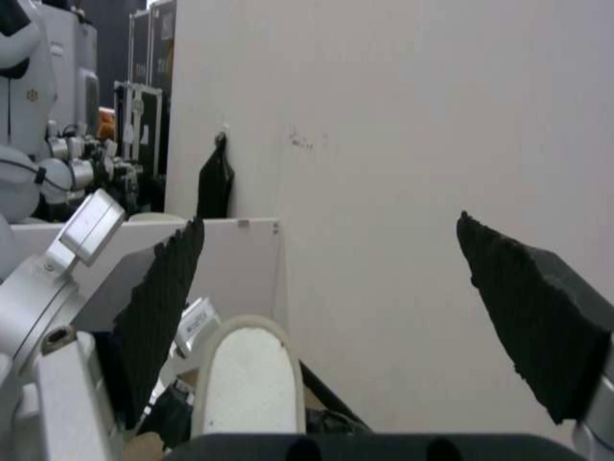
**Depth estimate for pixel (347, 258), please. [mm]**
Roughly 1015 mm

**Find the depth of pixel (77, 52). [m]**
Roughly 2.690 m

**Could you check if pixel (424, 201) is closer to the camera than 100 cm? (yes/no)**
Yes

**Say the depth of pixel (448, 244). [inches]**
Roughly 30.7 in

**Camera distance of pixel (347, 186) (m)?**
Roughly 1.004 m

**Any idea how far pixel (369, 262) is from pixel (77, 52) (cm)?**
Roughly 304.3 cm

